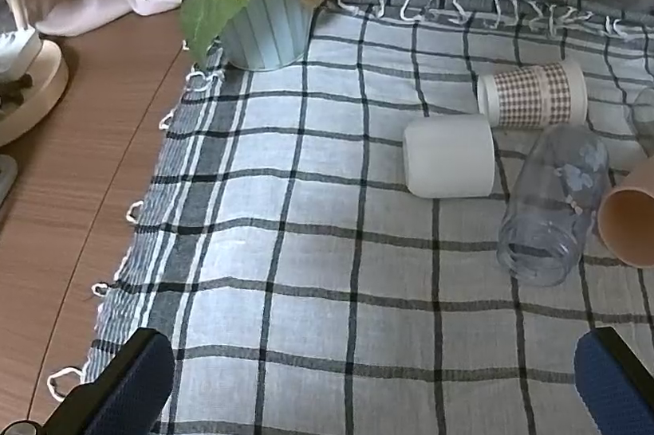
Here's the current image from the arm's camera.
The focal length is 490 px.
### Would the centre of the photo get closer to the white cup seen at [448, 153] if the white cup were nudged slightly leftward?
yes

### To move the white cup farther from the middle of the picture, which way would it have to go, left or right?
right

